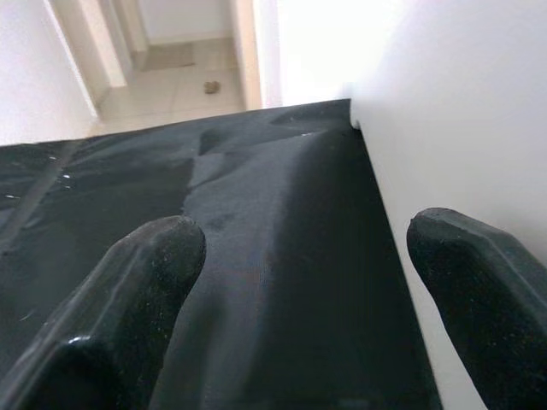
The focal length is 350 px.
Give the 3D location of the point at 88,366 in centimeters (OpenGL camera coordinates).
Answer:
(-3.0, -2.6, -5.6)

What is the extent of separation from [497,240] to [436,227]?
1.7 centimetres

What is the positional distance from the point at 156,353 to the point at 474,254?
0.223 feet

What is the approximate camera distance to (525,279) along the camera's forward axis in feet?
0.20

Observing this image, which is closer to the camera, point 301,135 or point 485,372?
point 485,372

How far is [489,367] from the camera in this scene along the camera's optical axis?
0.07m

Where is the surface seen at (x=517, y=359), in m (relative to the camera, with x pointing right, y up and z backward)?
(0.042, -0.027, -0.061)

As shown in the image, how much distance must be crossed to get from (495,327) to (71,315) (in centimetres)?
7.5

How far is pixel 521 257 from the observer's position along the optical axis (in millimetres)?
66

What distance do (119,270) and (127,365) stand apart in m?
0.02

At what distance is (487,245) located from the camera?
2.73 inches

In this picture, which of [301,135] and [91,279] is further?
[301,135]

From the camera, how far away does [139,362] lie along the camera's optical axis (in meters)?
0.07

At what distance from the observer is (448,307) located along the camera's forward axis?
8.2 centimetres

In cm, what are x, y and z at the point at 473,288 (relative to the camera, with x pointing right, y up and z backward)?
(4.0, -1.7, -7.1)

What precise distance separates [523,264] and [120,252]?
0.08m

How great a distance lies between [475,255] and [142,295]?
0.217 ft

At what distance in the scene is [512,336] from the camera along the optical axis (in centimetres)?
6.1

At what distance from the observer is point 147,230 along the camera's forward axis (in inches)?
3.28

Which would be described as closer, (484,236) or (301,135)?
(484,236)

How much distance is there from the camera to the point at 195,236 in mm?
95
